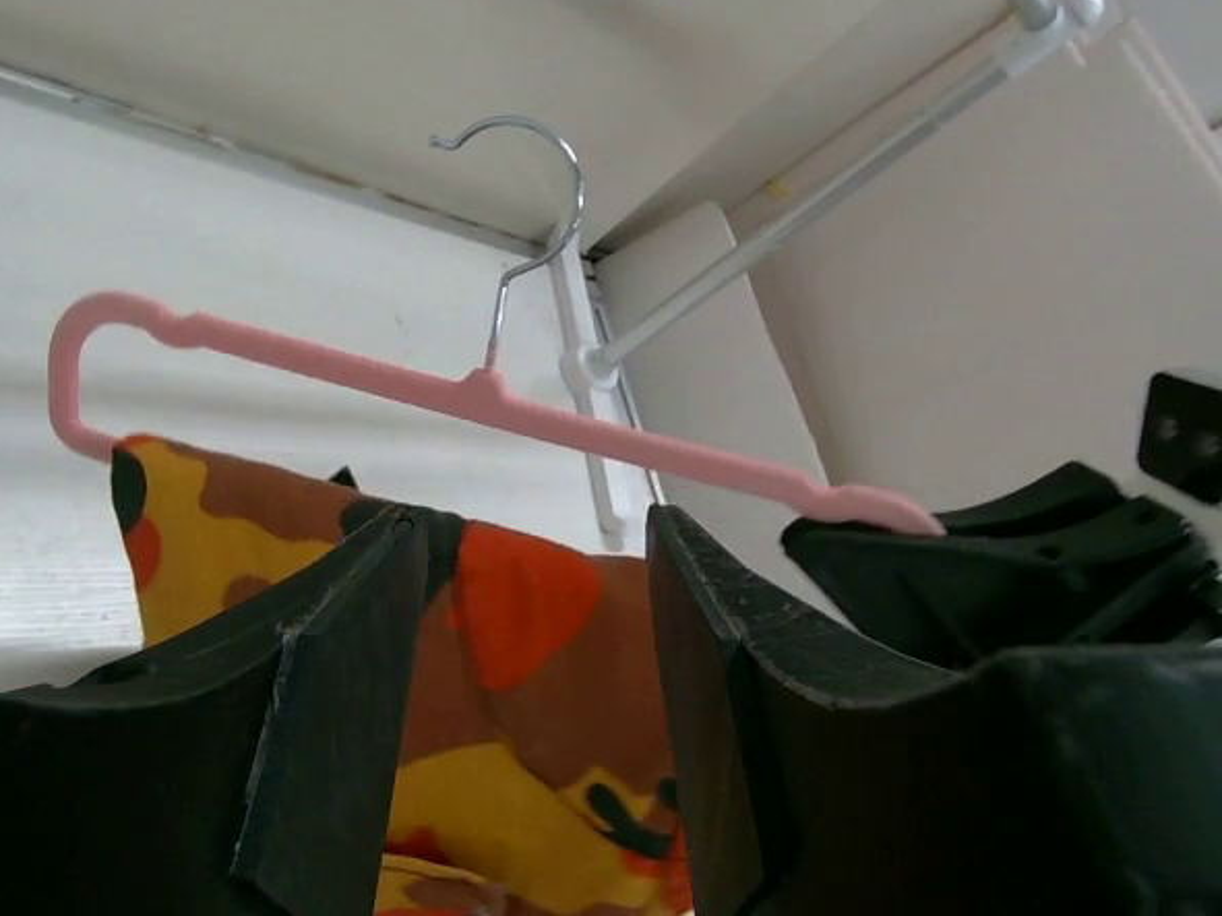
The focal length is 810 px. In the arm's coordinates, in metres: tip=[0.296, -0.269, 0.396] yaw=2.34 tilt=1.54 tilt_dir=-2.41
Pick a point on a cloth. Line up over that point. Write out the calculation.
Cloth: pixel (534, 780)
Where the gripper would land: (7, 826)
Offset right in the picture ~ 0.100 m
Offset up in the picture ~ -0.010 m (as if seen from straight overhead; perspective puts the point's pixel above the landing spot)
Picture right, in the arm's axes = (cos(yaw), sin(yaw)) = (cos(2.34), sin(2.34)) = (-0.696, 0.718)
Picture up, in the arm's axes = (-sin(yaw), cos(yaw)) = (-0.718, -0.696)
Move = offset right * picture right + offset up * picture up = 0.100 * (-0.696, 0.718) + (-0.010) * (-0.718, -0.696) = (-0.062, 0.079) m
Target = tip + move = (0.296, -0.269) + (-0.062, 0.079) = (0.234, -0.190) m
Length of the move = sqrt((-0.062)**2 + 0.079**2) = 0.100 m
Lined up before the move (within 0.02 m)? 0.100 >= 0.02, so no
